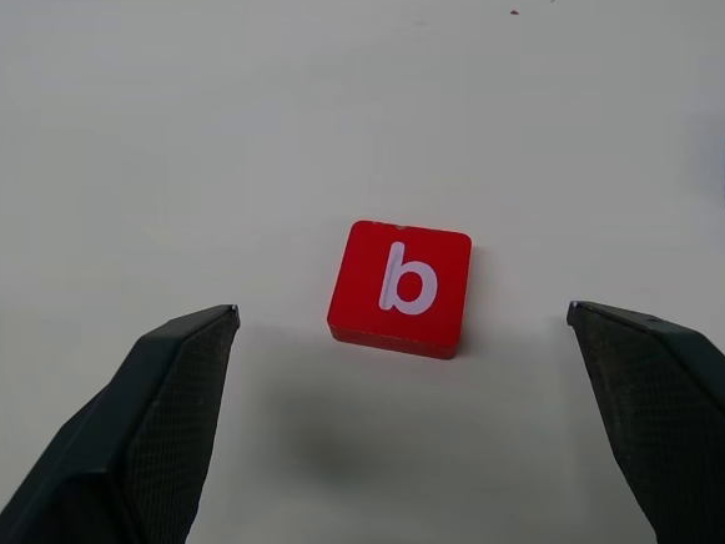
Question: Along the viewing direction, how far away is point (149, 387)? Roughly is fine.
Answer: 0.06 m.

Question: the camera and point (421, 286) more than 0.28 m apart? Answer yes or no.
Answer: No.

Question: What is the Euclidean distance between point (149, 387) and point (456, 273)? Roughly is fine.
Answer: 0.08 m.

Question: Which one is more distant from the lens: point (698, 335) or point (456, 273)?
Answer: Point (456, 273).

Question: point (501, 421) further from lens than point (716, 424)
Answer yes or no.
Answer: Yes.

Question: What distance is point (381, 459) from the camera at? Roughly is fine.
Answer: 0.11 m.

